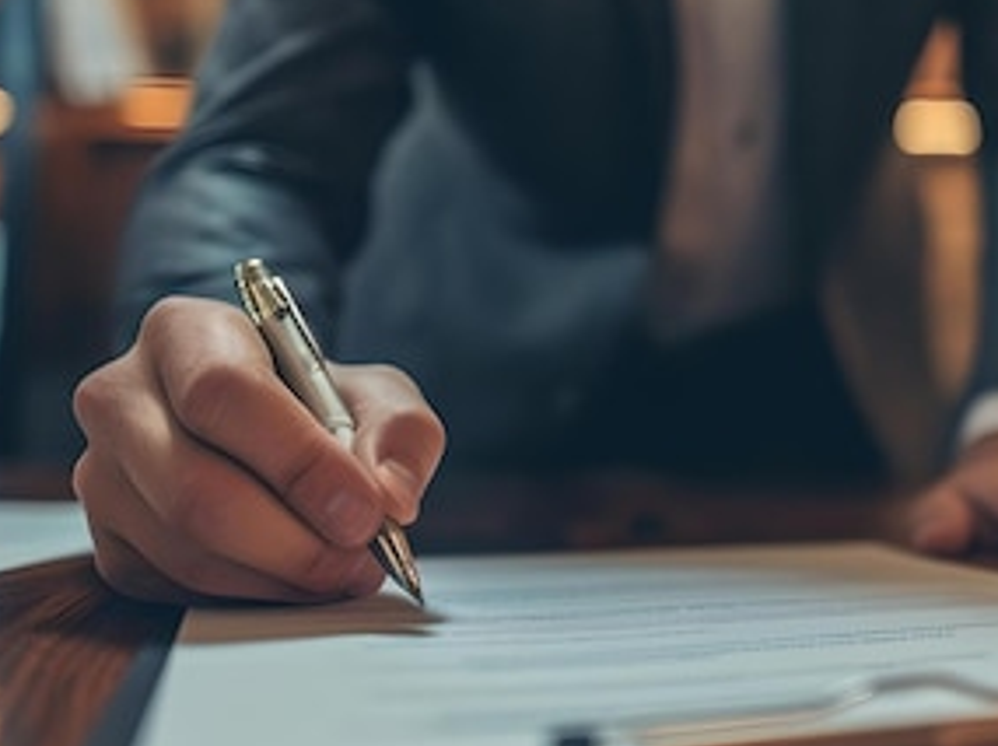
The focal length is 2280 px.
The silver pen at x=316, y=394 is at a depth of 633 mm.
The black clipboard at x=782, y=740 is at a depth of 397 mm.
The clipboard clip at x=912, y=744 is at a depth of 405 mm.
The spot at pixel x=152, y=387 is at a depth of 620 mm.
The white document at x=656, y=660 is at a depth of 483 mm.
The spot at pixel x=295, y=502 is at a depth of 584 mm.
